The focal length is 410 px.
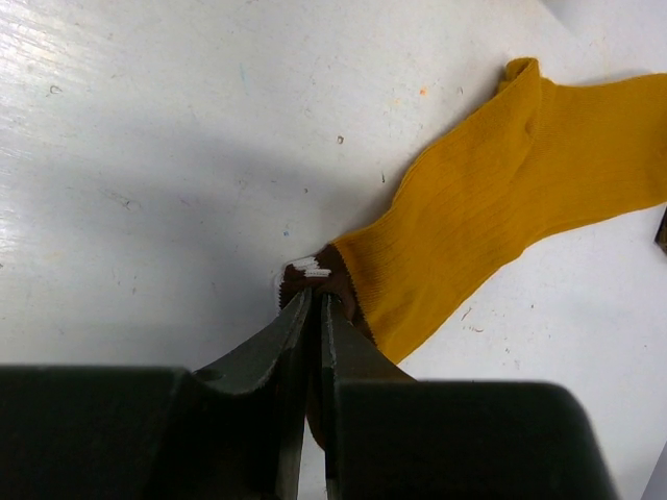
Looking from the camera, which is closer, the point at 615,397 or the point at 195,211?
the point at 195,211

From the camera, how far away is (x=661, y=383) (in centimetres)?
43.7

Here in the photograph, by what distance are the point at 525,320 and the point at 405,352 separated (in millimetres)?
105

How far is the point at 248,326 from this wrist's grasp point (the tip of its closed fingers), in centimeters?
2.7

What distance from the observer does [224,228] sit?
13.8 cm

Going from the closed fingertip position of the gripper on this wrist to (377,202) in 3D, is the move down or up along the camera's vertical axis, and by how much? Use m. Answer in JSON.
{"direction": "up", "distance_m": 0.038}

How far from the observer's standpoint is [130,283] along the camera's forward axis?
0.126 meters

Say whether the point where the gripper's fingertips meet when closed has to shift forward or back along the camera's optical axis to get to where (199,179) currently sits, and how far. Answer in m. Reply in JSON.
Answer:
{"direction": "back", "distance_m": 0.020}

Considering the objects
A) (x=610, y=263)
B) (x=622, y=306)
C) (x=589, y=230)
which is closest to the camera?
(x=589, y=230)

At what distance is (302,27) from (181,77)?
43mm

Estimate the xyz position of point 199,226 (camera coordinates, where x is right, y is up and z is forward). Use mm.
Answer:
(-43, 9, 133)

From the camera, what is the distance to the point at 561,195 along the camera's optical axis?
0.730 ft

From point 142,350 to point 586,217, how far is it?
0.243 meters

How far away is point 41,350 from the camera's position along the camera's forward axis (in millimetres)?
118

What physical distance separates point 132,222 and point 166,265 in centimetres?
1.7

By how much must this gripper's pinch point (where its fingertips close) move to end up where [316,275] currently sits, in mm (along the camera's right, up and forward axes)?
(0, 9, 6)

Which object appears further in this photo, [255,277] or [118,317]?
[255,277]

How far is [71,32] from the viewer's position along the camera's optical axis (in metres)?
0.102

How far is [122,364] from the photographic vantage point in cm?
13.2

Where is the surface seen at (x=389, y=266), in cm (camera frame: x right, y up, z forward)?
(2.3, -0.5, 16.7)

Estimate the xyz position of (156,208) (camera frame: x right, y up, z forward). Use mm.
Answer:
(-54, 13, 125)

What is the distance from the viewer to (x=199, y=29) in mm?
117

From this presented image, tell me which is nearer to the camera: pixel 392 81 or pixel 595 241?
pixel 392 81

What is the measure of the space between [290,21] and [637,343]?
0.407m

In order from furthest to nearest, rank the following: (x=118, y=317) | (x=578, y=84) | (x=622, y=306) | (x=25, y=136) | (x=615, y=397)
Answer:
1. (x=615, y=397)
2. (x=622, y=306)
3. (x=578, y=84)
4. (x=118, y=317)
5. (x=25, y=136)

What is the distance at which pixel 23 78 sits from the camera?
0.100m

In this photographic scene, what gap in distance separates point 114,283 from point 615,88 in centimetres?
25.8
